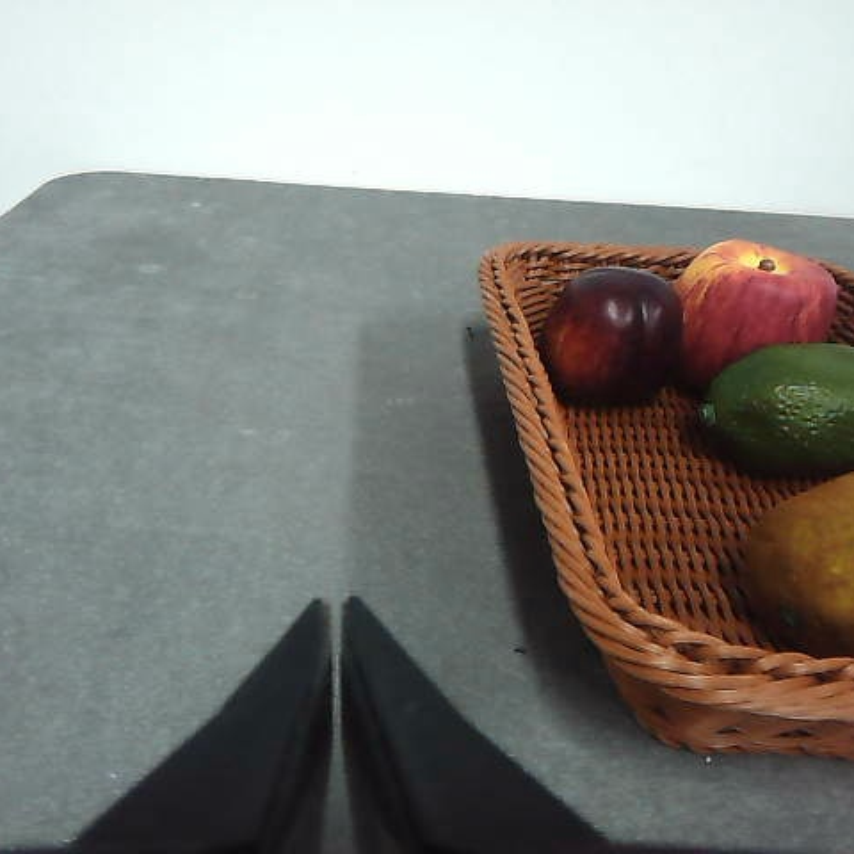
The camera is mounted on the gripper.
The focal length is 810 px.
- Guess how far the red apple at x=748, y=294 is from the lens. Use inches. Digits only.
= 14.1
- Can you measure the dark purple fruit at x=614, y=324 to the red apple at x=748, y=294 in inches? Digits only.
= 2.4
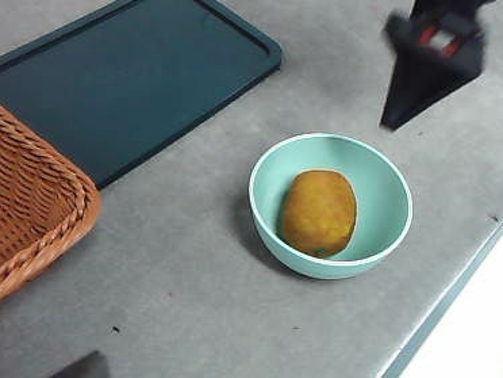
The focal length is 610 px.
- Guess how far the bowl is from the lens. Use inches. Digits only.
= 18.7
